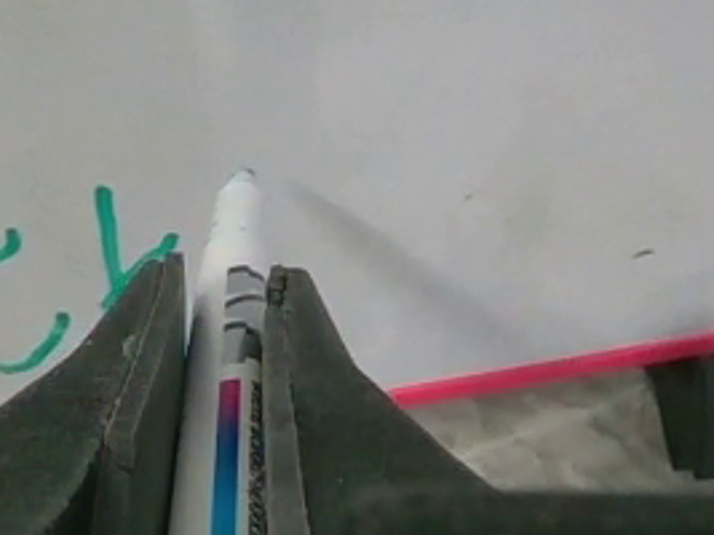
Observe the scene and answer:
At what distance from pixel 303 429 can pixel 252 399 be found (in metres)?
0.029

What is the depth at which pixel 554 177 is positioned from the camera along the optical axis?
22.8 centimetres

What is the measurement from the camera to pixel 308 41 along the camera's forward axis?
0.196 m

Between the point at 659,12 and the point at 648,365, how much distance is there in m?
0.107

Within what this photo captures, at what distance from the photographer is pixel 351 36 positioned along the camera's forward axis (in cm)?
19.7

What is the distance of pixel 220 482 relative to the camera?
0.110 m

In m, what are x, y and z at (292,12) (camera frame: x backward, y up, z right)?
(-0.191, 0.043, -0.011)

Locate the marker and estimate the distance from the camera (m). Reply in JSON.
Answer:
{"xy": [228, 423], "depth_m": 0.118}

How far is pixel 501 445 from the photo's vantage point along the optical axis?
11.28 inches

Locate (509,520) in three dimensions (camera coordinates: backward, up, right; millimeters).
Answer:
(-34, -7, 4)

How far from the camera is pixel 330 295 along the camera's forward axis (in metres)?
0.241

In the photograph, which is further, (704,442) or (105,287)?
(704,442)

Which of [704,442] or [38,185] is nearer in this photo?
[38,185]

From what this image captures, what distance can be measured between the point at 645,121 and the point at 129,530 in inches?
6.25

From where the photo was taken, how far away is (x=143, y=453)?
0.318ft

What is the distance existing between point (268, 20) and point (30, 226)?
62mm

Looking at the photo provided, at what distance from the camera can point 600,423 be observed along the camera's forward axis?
0.943ft
